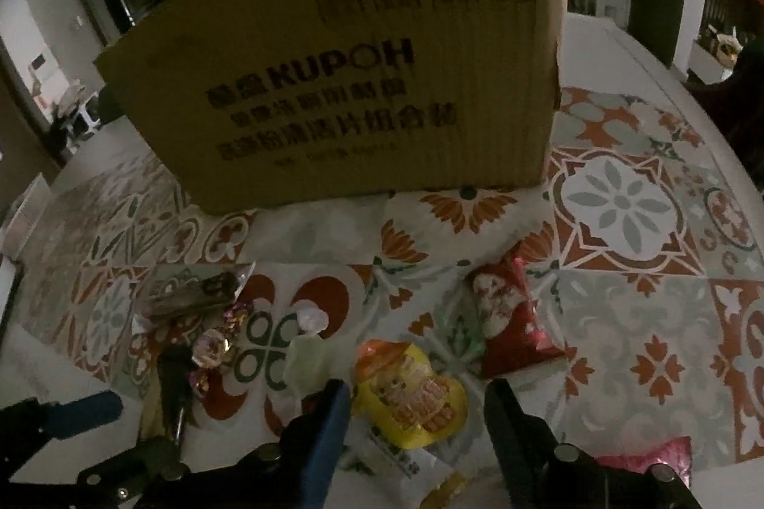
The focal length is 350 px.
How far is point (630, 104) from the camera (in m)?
0.22
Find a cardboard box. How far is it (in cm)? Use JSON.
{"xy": [379, 49], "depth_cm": 11.1}
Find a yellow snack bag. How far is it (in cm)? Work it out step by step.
Pixel: (417, 407)
Edge pixels: (357, 356), (451, 433)
Apparent size = sqrt((451 - 357)^2 + (433 - 356)^2) = 122 px
Real size: about 4.5 cm
Depth = focal length * real size / apparent size = 350 * 4.5 / 122 = 12.9 cm
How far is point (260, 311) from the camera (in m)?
0.17
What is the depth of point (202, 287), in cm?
16.5
